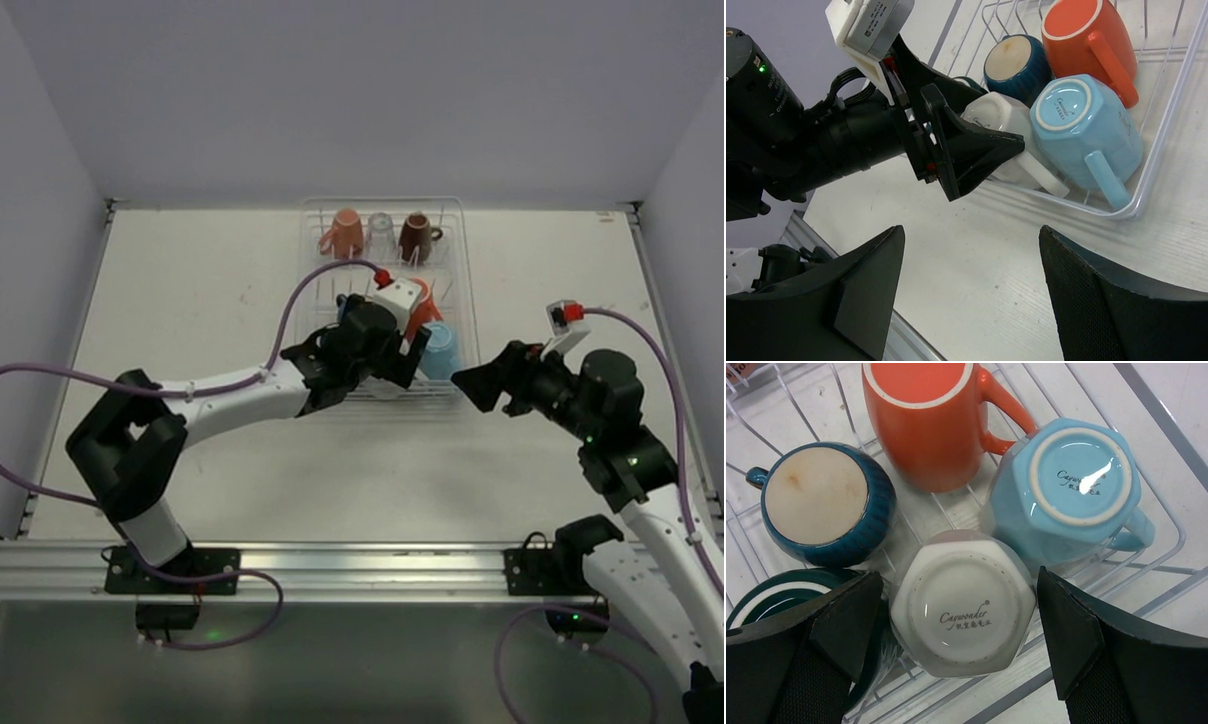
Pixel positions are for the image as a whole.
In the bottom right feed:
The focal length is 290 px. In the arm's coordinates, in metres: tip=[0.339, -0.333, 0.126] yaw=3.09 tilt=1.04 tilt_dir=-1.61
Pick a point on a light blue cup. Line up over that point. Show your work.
Light blue cup: at (1072, 491)
Spot straight below the gripper: (955, 594)
Gap right in the picture: about 0.053 m
Gap up in the picture: about 0.045 m
Picture right, in the arm's axes = (cos(yaw), sin(yaw)) = (cos(3.09), sin(3.09)) = (-0.999, 0.052)
Picture up, in the arm's axes = (-sin(yaw), cos(yaw)) = (-0.052, -0.999)
Move = gap right * picture right + gap up * picture up = 0.053 * (-0.999, 0.052) + 0.045 * (-0.052, -0.999) = (-0.055, -0.042) m
Goal = tip + move = (0.339, -0.333) + (-0.055, -0.042) = (0.284, -0.375) m
Distance to move = sqrt((-0.055)^2 + (-0.042)^2) = 0.069 m
Lined up before the move (within 0.02 m)? 0.069 >= 0.02, so no
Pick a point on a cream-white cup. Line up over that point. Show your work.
Cream-white cup: at (963, 615)
Spot straight below the gripper: (955, 594)
Gap right in the picture: about 0.005 m
Gap up in the picture: about -0.010 m
Picture right, in the arm's axes = (cos(yaw), sin(yaw)) = (cos(3.09), sin(3.09)) = (-0.999, 0.052)
Picture up, in the arm's axes = (-sin(yaw), cos(yaw)) = (-0.052, -0.999)
Move = gap right * picture right + gap up * picture up = 0.005 * (-0.999, 0.052) + (-0.010) * (-0.052, -0.999) = (-0.004, 0.010) m
Goal = tip + move = (0.339, -0.333) + (-0.004, 0.010) = (0.335, -0.323) m
Distance to move = sqrt((-0.004)^2 + 0.010^2) = 0.011 m
Lined up before the move (within 0.02 m)? 0.011 < 0.02, so yes
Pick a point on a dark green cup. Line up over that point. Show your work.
Dark green cup: at (771, 596)
Spot straight below the gripper: (955, 594)
Gap right in the picture: about -0.093 m
Gap up in the picture: about -0.003 m
Picture right, in the arm's axes = (cos(yaw), sin(yaw)) = (cos(3.09), sin(3.09)) = (-0.999, 0.052)
Picture up, in the arm's axes = (-sin(yaw), cos(yaw)) = (-0.052, -0.999)
Move = gap right * picture right + gap up * picture up = -0.093 * (-0.999, 0.052) + (-0.003) * (-0.052, -0.999) = (0.093, -0.002) m
Goal = tip + move = (0.339, -0.333) + (0.093, -0.002) = (0.432, -0.335) m
Distance to move = sqrt(0.093^2 + (-0.002)^2) = 0.093 m
Lined up before the move (within 0.02 m)? 0.093 >= 0.02, so no
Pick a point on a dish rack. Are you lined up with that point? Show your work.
Dish rack: at (1170, 517)
Spot straight below the gripper: (955, 594)
Gap right in the picture: about 0.190 m
Gap up in the picture: about 0.074 m
Picture right, in the arm's axes = (cos(yaw), sin(yaw)) = (cos(3.09), sin(3.09)) = (-0.999, 0.052)
Picture up, in the arm's axes = (-sin(yaw), cos(yaw)) = (-0.052, -0.999)
Move = gap right * picture right + gap up * picture up = 0.190 * (-0.999, 0.052) + 0.074 * (-0.052, -0.999) = (-0.194, -0.064) m
Goal = tip + move = (0.339, -0.333) + (-0.194, -0.064) = (0.145, -0.397) m
Distance to move = sqrt((-0.194)^2 + (-0.064)^2) = 0.204 m
Lined up (within 0.02 m)? 0.204 >= 0.02, so no
